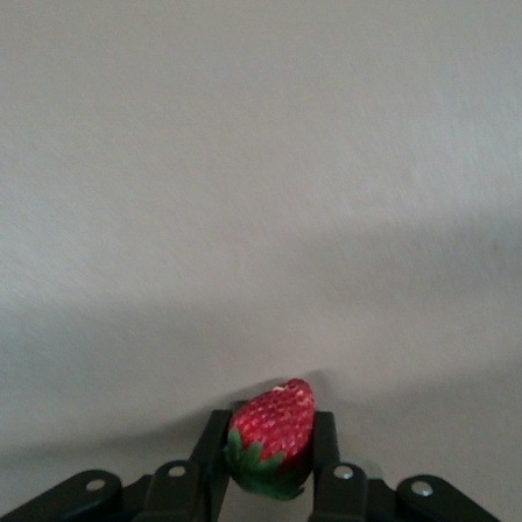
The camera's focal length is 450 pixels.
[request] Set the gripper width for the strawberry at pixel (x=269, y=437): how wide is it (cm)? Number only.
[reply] 2.7
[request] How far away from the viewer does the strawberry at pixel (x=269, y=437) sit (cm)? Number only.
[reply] 13.5
